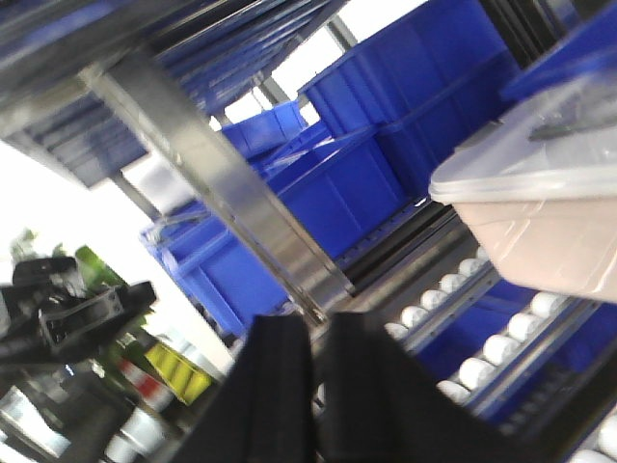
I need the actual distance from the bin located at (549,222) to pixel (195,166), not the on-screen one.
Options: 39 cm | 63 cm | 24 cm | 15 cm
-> 39 cm
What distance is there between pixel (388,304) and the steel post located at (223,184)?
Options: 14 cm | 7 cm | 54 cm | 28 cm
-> 28 cm
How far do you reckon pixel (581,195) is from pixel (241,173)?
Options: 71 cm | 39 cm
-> 39 cm
